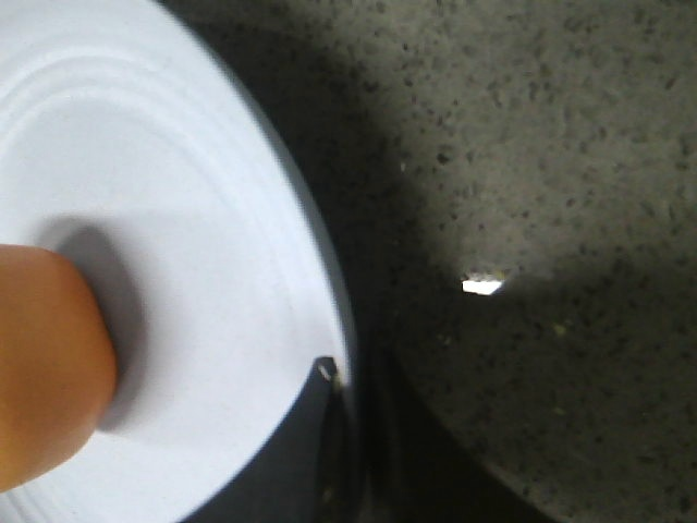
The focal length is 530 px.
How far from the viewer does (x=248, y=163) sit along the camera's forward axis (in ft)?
0.420

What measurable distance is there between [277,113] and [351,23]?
0.030 m

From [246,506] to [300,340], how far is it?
71 millimetres

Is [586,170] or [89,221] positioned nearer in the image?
[586,170]

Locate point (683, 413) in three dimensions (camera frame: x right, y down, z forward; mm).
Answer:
(67, 33, 107)

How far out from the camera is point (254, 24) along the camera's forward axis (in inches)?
5.75

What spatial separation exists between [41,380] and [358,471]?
3.64 inches

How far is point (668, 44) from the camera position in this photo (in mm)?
102

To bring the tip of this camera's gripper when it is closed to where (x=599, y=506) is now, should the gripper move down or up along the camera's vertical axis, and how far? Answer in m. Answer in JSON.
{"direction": "down", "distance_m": 0.023}

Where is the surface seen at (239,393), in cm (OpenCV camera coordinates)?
(-2.9, 4.0, 14.9)

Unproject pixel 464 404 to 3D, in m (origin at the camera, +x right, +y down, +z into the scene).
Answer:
(0.029, 0.037, 0.129)

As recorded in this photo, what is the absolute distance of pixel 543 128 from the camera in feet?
0.375

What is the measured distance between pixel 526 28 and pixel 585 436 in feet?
0.288

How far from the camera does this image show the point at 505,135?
4.65 inches

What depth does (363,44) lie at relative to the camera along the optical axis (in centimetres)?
13.2

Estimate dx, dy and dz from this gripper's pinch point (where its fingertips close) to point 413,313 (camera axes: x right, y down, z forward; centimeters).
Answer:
(1.4, -1.6, 1.6)

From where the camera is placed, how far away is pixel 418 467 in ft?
0.238

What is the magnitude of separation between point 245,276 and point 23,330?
59 millimetres

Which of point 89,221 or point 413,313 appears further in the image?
point 89,221

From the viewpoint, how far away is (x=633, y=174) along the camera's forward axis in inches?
4.22

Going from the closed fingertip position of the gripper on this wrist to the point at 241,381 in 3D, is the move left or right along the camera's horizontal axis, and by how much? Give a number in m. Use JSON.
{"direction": "left", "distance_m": 0.032}

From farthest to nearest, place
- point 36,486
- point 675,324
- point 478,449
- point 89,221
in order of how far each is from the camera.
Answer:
point 36,486 → point 89,221 → point 478,449 → point 675,324

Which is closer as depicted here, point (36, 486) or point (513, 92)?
point (513, 92)

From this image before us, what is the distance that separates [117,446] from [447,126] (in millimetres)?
147

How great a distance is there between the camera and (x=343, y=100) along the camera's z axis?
0.136 meters

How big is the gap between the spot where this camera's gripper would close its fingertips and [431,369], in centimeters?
2.4

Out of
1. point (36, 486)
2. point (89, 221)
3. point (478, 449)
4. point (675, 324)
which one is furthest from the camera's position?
point (36, 486)
